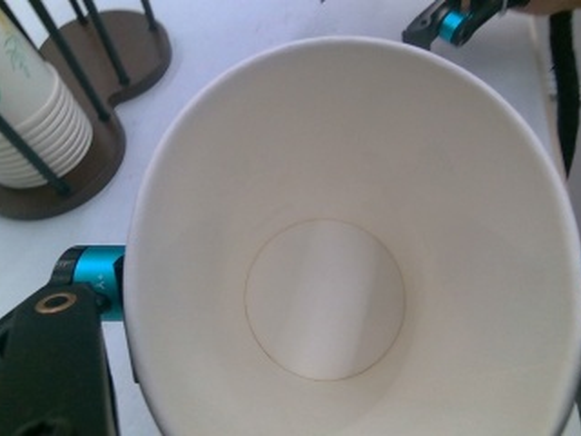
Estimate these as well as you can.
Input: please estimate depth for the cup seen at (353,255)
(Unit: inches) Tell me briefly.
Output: It's about 4.3 inches away.
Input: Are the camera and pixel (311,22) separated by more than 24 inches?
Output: No.
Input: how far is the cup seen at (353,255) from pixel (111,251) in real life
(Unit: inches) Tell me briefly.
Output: Looks like 2.4 inches.
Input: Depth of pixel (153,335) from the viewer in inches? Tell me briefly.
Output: The depth is 2.6 inches.
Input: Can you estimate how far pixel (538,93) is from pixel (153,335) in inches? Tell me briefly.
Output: My estimate is 13.5 inches.
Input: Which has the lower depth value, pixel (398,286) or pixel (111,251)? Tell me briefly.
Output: Pixel (111,251) is nearer the lens.
